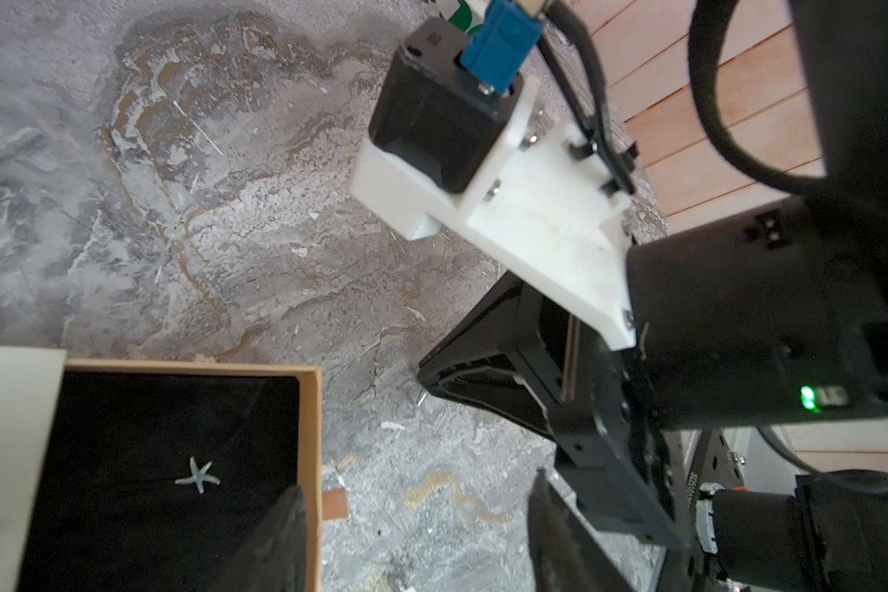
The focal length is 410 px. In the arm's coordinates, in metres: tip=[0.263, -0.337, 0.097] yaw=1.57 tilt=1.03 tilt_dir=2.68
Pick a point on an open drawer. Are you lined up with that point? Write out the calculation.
Open drawer: at (310, 430)
Going straight down, the gripper lands at: (288, 481)
Gap right in the picture ≈ -0.006 m, ignoring height (the point only appears right of the landing spot because of the viewpoint)
Gap up in the picture ≈ 0.016 m
Picture right, in the arm's axes = (cos(yaw), sin(yaw)) = (cos(1.57), sin(1.57)) = (0.001, 1.000)
Picture up, in the arm's axes = (-sin(yaw), cos(yaw)) = (-1.000, 0.001)
Move = gap right × picture right + gap up × picture up = -0.006 × (0.001, 1.000) + 0.016 × (-1.000, 0.001) = (-0.016, -0.006) m
Target = tip + move = (0.263, -0.337) + (-0.016, -0.006) = (0.247, -0.343) m
Distance to move = √((-0.016)² + (-0.006)²) = 0.017 m
Lined up (within 0.02 m)? 0.017 < 0.02, so yes
